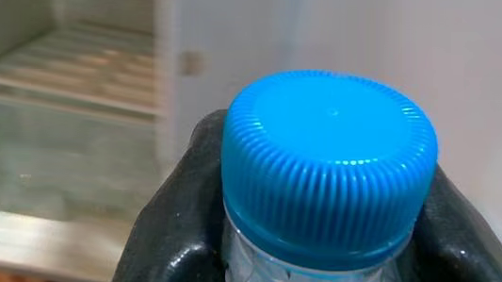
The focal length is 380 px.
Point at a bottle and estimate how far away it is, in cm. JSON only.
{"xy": [330, 154], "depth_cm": 5.5}
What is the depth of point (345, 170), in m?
0.05
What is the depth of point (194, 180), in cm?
6.6
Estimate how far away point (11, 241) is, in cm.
57.7
